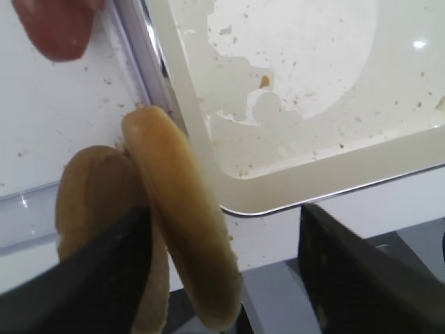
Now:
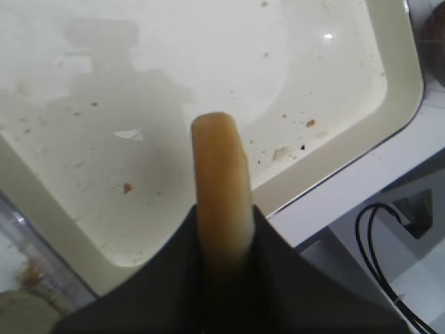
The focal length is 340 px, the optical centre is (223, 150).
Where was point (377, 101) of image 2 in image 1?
out of view
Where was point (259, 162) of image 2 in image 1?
[419, 105]
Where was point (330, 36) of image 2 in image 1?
out of view
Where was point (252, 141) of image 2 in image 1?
[423, 74]
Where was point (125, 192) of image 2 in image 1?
[260, 86]
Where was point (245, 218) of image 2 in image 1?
moved
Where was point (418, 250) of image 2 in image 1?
out of view
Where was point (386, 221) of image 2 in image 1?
out of view
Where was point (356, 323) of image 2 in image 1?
on the gripper
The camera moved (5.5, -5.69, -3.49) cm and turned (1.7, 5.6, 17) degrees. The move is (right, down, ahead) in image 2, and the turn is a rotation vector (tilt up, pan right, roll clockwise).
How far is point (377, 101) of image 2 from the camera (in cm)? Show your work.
Same point in image 1: out of view, so can't triangulate
Depth ≈ 25.6 cm
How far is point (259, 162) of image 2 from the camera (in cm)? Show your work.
Same point in image 1: (419, 105)
Lens distortion: small
Without the rotation = (419, 105) rotated by (-1.7, -5.6, -17) degrees = (358, 69)
Disparity in x = 358 - 259 = 99 px
Pixels from centre = 358 - 223 = 135 px
Depth = (focal length * move right - pixels from centre * move ahead) / disparity = (340 * 5.5 - 135 * (-3.49)) / 99 = (1870 - (-471.15)) / 99 = 2341.15 / 99 = 23.6 cm
